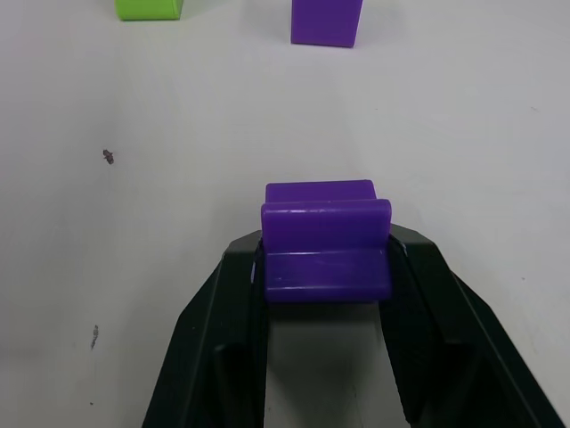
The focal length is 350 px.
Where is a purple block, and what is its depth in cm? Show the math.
Position in the image: (327, 22)
Endpoints: (291, 23), (357, 23)
Size in pixels = 357 − 291 = 66 px
True size ≈ 2.9 cm
Depth = focal length × true size / size in pixels = 350 × 2.9 / 66 = 15.4 cm
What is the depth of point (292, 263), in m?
0.080
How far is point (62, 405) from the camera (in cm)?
8.3
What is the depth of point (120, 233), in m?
0.108
